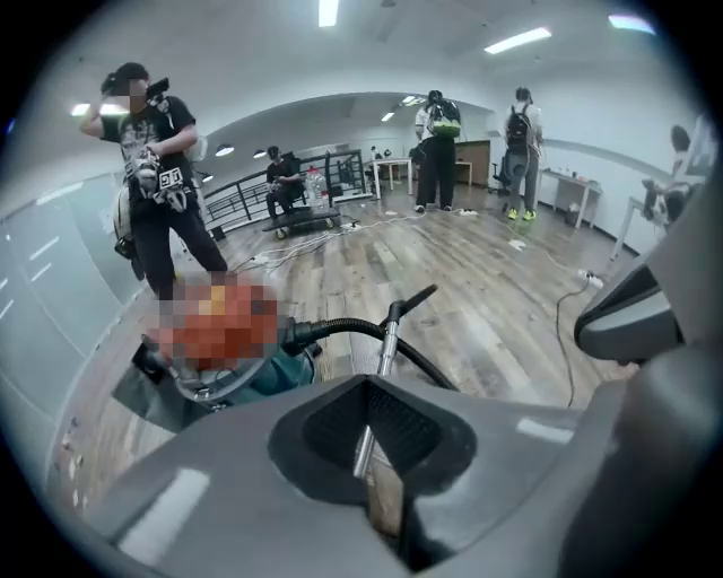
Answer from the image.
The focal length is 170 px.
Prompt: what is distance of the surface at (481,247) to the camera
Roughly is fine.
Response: That's 116cm.

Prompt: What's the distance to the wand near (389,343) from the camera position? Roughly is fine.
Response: It's 45cm away.

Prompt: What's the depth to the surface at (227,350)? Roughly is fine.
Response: It's about 24cm away.

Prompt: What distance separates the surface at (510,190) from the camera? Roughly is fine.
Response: I'd say 279cm.

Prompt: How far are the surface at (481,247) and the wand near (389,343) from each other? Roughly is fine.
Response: My estimate is 121cm.

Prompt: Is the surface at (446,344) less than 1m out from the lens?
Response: yes

